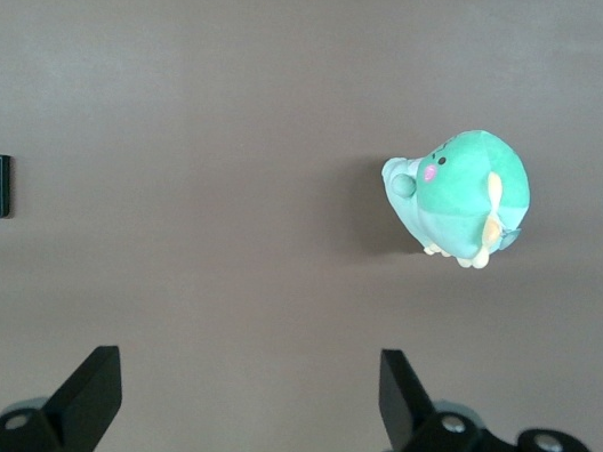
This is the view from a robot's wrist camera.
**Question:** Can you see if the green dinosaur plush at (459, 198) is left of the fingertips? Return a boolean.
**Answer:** False

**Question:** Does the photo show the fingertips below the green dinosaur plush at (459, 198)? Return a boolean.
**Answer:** True.

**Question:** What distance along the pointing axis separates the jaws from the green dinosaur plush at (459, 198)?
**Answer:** 24.5 cm forward.

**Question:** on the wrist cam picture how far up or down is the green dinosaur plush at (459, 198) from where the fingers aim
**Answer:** The green dinosaur plush at (459, 198) is 3.3 cm up.

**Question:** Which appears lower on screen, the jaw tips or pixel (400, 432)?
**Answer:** Pixel (400, 432) is lower in the picture.

